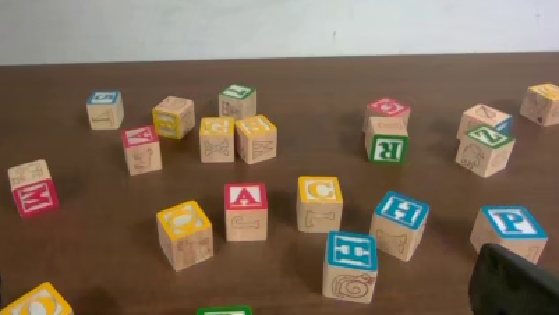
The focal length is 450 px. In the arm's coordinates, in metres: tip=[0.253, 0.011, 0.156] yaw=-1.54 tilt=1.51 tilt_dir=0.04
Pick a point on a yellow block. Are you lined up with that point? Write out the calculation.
Yellow block: pixel (35, 312)
Spot straight below the gripper: below the picture
Gap right in the picture ≈ -0.106 m
Gap up in the picture ≈ 0.097 m
Picture right, in the arm's axes = (cos(yaw), sin(yaw)) = (cos(-1.54), sin(-1.54)) = (0.031, -1.000)
Picture up, in the arm's axes = (-sin(yaw), cos(yaw)) = (1.000, 0.031)
Move = gap right * picture right + gap up * picture up = -0.106 * (0.031, -1.000) + 0.097 * (1.000, 0.031) = (0.094, 0.109) m
New position = tip + move = (0.253, 0.011) + (0.094, 0.109) = (0.347, 0.120) m
Distance to move = sqrt(0.094^2 + 0.109^2) = 0.144 m
Lined up (within 0.02 m)? 0.144 >= 0.02, so no
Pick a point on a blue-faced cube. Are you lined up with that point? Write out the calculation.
Blue-faced cube: pixel (402, 212)
Spot straight below the gripper: below the picture
Gap right in the picture ≈ 0.120 m
Gap up in the picture ≈ 0.171 m
Picture right, in the arm's axes = (cos(yaw), sin(yaw)) = (cos(-1.54), sin(-1.54)) = (0.031, -1.000)
Picture up, in the arm's axes = (-sin(yaw), cos(yaw)) = (1.000, 0.031)
Move = gap right * picture right + gap up * picture up = 0.120 * (0.031, -1.000) + 0.171 * (1.000, 0.031) = (0.175, -0.115) m
New position = tip + move = (0.253, 0.011) + (0.175, -0.115) = (0.428, -0.104) m
Distance to move = sqrt(0.175^2 + (-0.115)^2) = 0.209 m
Lined up (within 0.02 m)? 0.209 >= 0.02, so no
